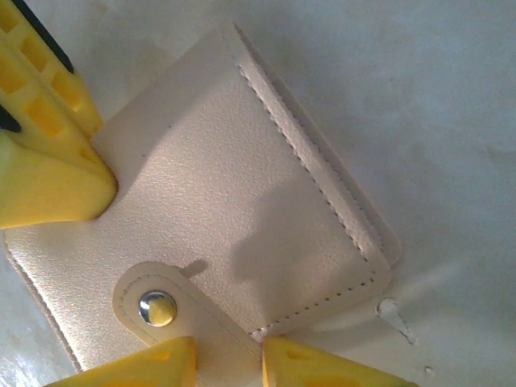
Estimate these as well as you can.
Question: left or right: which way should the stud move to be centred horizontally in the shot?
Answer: Right

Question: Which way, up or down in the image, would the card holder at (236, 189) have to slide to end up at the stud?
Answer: Down

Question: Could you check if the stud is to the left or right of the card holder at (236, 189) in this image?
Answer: Left

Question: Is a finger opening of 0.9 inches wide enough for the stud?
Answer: Yep

